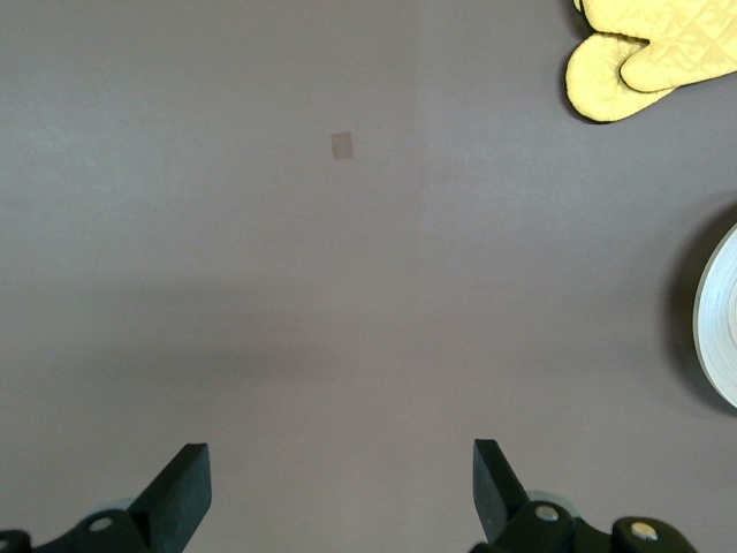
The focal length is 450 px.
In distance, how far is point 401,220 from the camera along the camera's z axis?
53.3cm

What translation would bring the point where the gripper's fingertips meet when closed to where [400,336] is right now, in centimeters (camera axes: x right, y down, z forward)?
(4.5, 0.6, 38.9)

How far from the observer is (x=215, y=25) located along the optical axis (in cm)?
49.8

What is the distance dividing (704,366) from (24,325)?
0.82m

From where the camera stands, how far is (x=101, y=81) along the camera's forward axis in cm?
50.3

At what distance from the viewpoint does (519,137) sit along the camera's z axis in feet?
1.72

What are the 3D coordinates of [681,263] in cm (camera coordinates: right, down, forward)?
(38.4, -2.3, 55.0)

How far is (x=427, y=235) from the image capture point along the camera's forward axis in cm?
53.6

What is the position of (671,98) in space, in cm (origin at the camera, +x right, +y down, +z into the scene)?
(35.3, -21.6, 52.1)

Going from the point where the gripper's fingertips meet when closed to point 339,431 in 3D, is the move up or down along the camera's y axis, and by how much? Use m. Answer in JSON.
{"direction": "down", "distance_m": 0.129}

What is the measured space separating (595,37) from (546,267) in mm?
264

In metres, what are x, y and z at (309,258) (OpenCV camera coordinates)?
(-0.075, -0.027, 0.536)

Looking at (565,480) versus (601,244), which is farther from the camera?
(565,480)

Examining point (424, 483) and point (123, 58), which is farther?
point (424, 483)

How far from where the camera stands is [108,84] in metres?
0.50

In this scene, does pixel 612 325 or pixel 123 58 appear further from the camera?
pixel 612 325

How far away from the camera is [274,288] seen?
541 millimetres

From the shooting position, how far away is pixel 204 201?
1.721ft

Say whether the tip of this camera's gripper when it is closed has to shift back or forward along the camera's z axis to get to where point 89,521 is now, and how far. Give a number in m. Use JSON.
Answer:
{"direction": "back", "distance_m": 0.061}

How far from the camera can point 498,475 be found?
123mm

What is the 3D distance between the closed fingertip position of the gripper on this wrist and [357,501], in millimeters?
478

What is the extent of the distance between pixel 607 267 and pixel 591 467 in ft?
0.87

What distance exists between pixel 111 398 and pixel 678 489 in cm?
75.2

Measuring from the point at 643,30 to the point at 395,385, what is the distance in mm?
493

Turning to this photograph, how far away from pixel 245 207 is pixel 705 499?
711 millimetres
